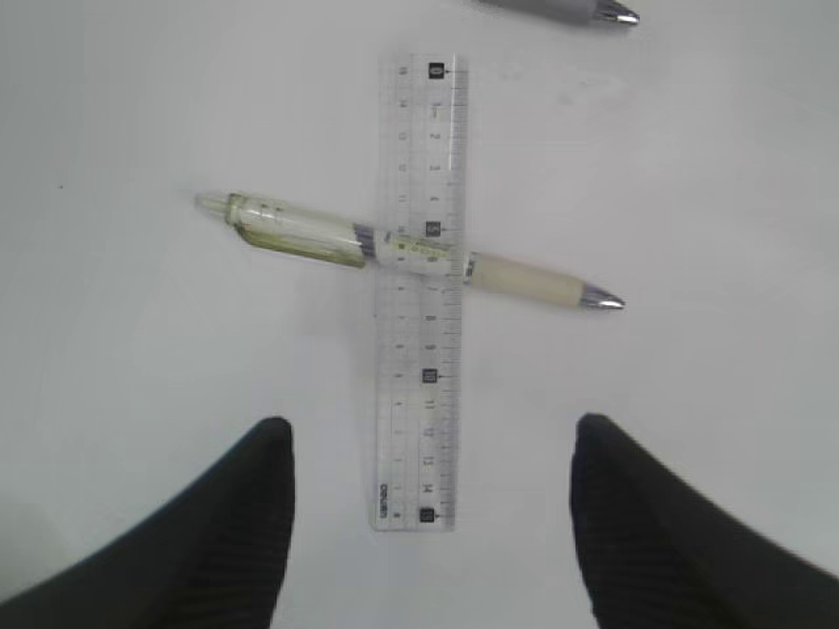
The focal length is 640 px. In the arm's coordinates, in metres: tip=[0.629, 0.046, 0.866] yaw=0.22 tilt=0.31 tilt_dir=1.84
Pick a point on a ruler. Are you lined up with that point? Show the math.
Ruler: pixel (424, 85)
Where the gripper would land: (433, 368)
Error right in the picture ≈ -0.004 m
Error up in the picture ≈ 0.094 m
Picture right, in the arm's axes = (cos(yaw), sin(yaw)) = (cos(0.22), sin(0.22)) = (0.976, 0.218)
Picture up, in the arm's axes = (-sin(yaw), cos(yaw)) = (-0.218, 0.976)
Move = error right · picture right + error up · picture up = -0.004 · (0.976, 0.218) + 0.094 · (-0.218, 0.976) = (-0.024, 0.091) m
Target = tip + move = (0.629, 0.046) + (-0.024, 0.091) = (0.605, 0.137) m
Length of the move = √((-0.024)² + 0.091²) = 0.094 m
Lined up (within 0.02 m)? 0.094 ≥ 0.02, so no
